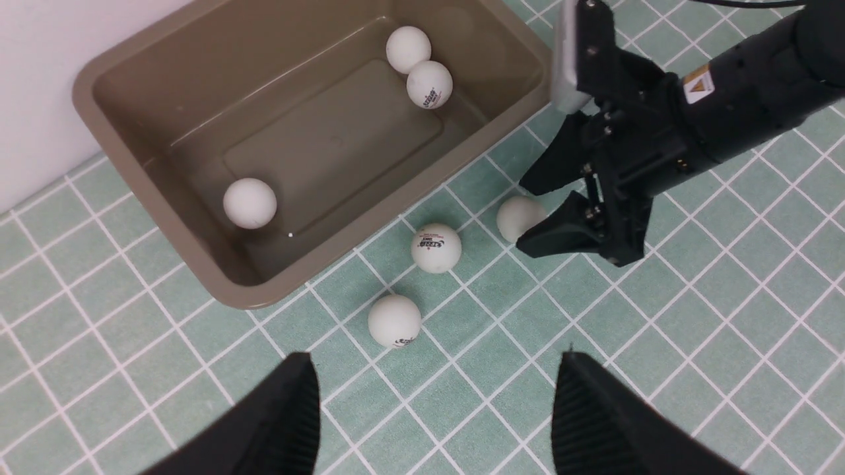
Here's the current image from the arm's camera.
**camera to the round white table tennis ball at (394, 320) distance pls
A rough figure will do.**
About 43 cm from the camera.

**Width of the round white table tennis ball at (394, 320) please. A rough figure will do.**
Approximately 4 cm.

